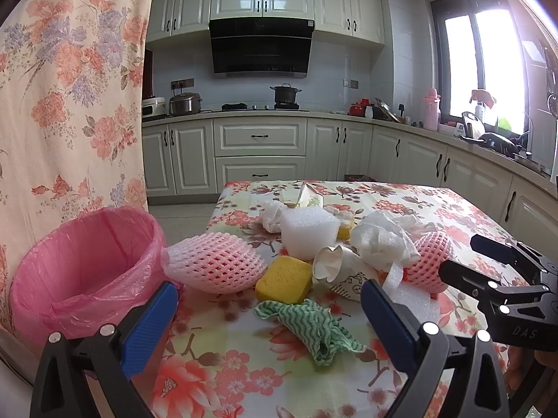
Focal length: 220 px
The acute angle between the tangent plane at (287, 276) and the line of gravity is 86°.
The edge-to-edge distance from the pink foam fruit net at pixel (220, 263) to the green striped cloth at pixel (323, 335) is 3.2 cm.
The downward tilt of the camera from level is 26°.
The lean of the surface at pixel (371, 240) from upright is 33°.
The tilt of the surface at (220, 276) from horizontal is 76°.
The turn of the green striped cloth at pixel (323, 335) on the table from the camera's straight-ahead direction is 50°.
